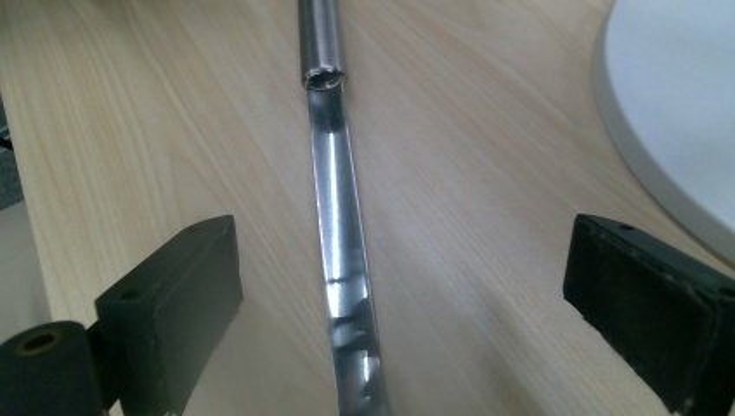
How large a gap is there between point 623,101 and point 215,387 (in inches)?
7.73

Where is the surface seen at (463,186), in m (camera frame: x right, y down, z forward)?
(0.041, -0.009, 0.159)

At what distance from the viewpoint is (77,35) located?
0.229m

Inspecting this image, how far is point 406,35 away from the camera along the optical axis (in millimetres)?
199

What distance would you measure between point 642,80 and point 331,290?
15.7 cm

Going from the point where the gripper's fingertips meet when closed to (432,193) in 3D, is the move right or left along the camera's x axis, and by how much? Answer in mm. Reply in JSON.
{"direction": "right", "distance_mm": 19}

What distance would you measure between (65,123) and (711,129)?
0.982 ft

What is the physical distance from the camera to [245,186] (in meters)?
0.170

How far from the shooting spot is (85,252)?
0.539 feet

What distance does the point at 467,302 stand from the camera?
13.9 cm

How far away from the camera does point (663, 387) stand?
0.231 ft

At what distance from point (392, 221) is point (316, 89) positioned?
0.240ft

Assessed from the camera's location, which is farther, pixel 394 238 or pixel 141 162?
pixel 141 162

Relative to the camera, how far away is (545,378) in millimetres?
126

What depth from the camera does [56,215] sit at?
17.4 centimetres

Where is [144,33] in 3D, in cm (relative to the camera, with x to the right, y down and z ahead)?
(-13.2, -10.3, 22.2)

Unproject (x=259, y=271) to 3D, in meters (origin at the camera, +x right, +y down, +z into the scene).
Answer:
(-0.044, 0.026, 0.153)

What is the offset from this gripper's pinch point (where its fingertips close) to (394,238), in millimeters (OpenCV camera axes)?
(2, 6, 40)

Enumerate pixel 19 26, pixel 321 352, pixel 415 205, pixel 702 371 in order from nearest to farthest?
pixel 702 371 < pixel 321 352 < pixel 415 205 < pixel 19 26

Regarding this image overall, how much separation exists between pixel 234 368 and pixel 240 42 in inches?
6.68

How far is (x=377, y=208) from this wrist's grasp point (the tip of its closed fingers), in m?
0.047

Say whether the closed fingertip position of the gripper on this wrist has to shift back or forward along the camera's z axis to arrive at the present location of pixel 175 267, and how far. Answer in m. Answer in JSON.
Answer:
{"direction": "back", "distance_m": 0.044}

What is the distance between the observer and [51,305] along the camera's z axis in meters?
0.155

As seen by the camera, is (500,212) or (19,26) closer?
(500,212)

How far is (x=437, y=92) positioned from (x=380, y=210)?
2.66 inches

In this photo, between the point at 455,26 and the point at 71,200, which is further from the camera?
the point at 455,26

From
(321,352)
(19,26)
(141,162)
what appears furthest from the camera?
(19,26)
